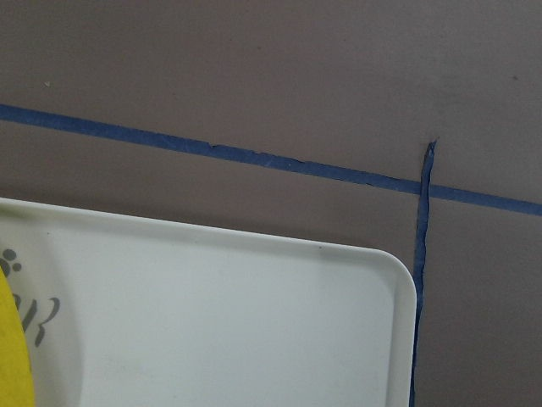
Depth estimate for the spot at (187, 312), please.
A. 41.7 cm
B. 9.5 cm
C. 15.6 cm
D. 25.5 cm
D.

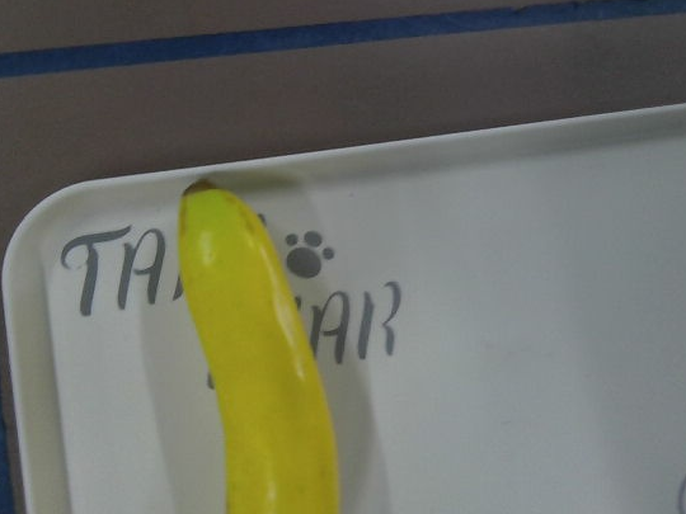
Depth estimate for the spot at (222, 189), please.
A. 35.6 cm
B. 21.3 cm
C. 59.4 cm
B.

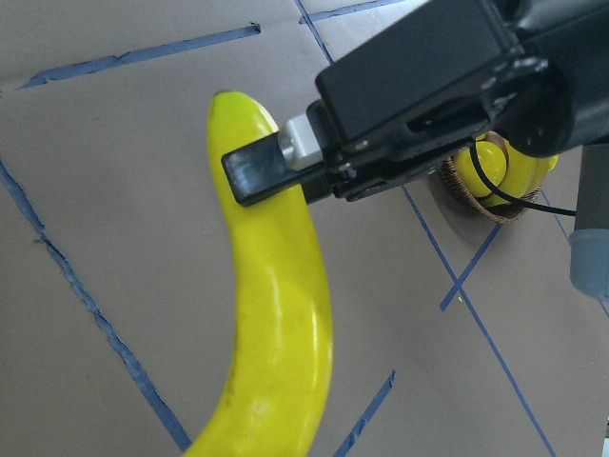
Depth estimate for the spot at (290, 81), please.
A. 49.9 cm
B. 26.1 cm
A.

